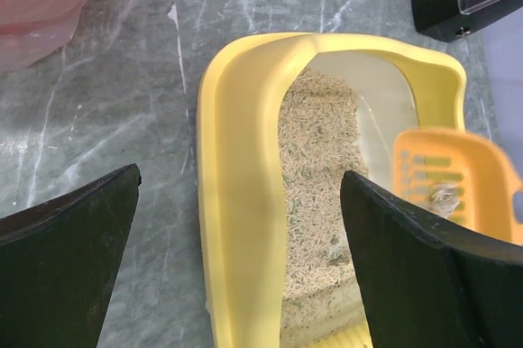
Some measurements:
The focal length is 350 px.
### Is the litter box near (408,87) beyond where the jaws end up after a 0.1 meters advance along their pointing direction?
Yes

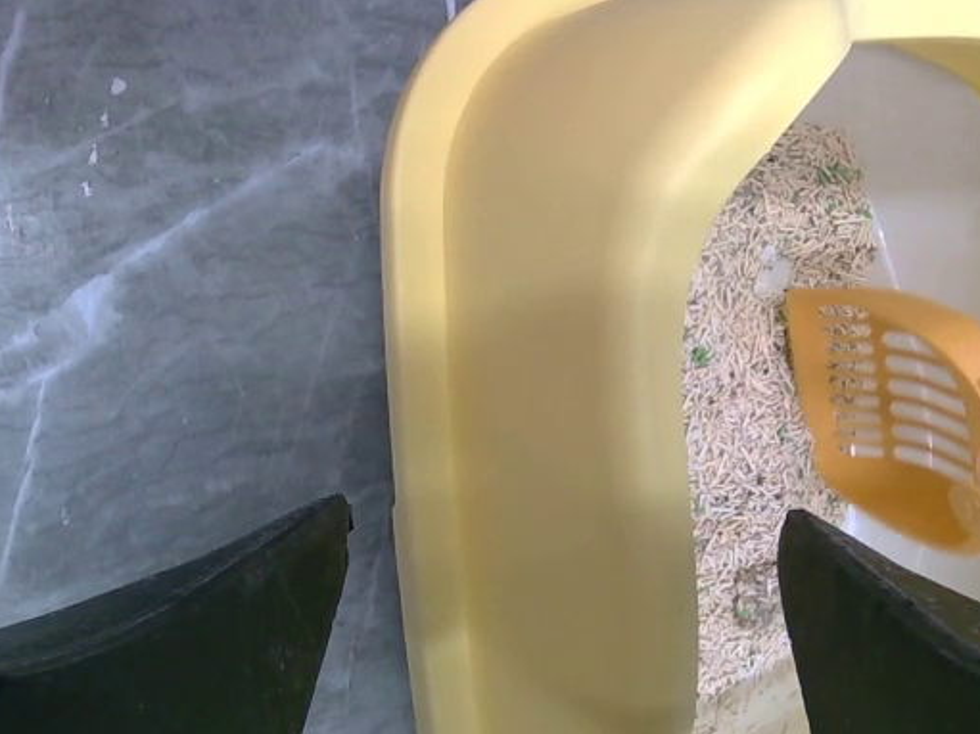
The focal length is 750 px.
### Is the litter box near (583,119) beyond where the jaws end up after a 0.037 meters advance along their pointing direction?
Yes

